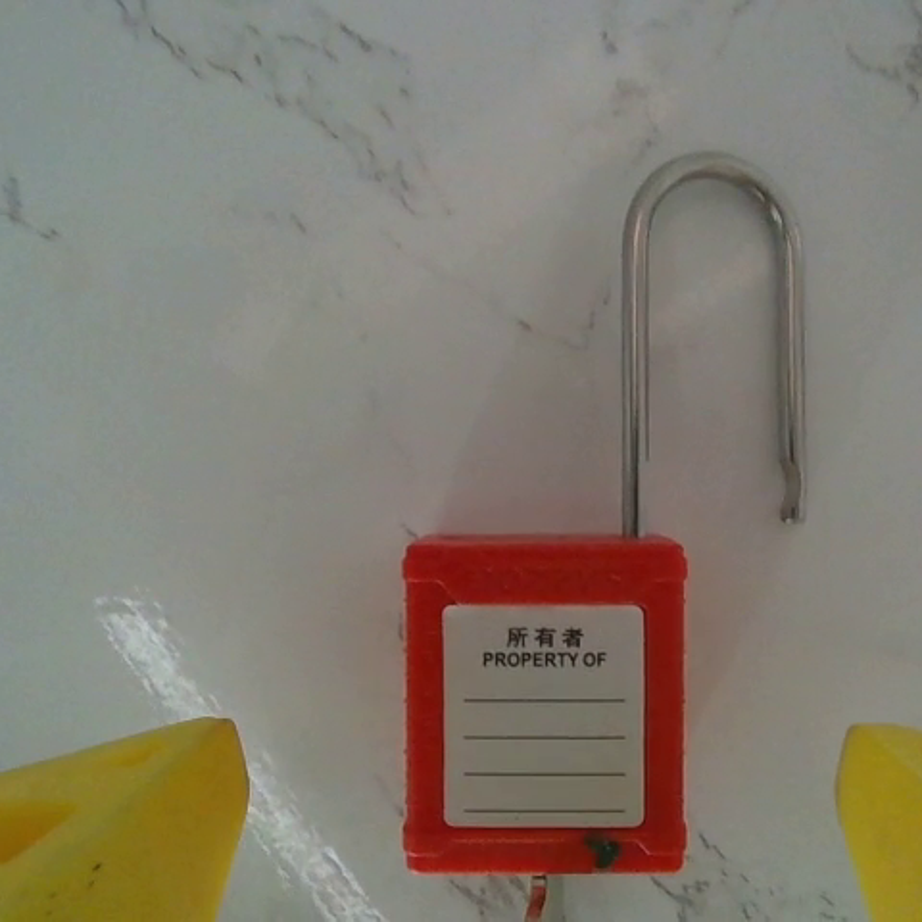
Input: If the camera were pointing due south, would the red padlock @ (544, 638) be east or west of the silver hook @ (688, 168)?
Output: east
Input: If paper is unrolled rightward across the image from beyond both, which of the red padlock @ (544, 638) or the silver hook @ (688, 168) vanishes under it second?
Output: the silver hook
